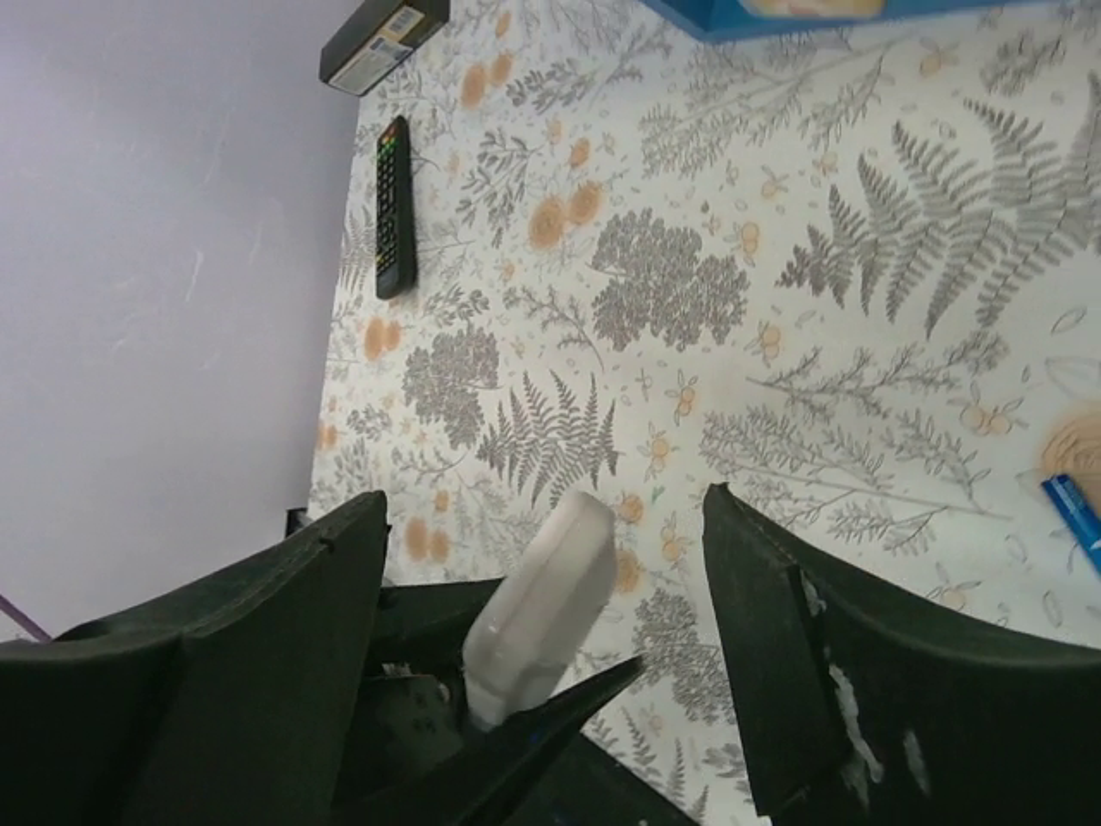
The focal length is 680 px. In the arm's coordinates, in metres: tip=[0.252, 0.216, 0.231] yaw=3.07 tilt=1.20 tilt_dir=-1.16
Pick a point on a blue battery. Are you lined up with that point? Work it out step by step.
Blue battery: pixel (1060, 489)
Where the gripper would land if it went straight down: (576, 506)
Error right in the picture ~ 0.045 m
Error up in the picture ~ 0.004 m
Picture right, in the arm's axes = (cos(yaw), sin(yaw)) = (cos(3.07), sin(3.07)) = (-0.997, 0.072)
Picture up, in the arm's axes = (-sin(yaw), cos(yaw)) = (-0.072, -0.997)
Move = error right * picture right + error up * picture up = 0.045 * (-0.997, 0.072) + 0.004 * (-0.072, -0.997) = (-0.045, -0.001) m
New position = tip + move = (0.252, 0.216) + (-0.045, -0.001) = (0.207, 0.215) m
Distance to move = sqrt((-0.045)**2 + (-0.001)**2) = 0.045 m
Lined up (within 0.02 m)? 0.045 >= 0.02, so no
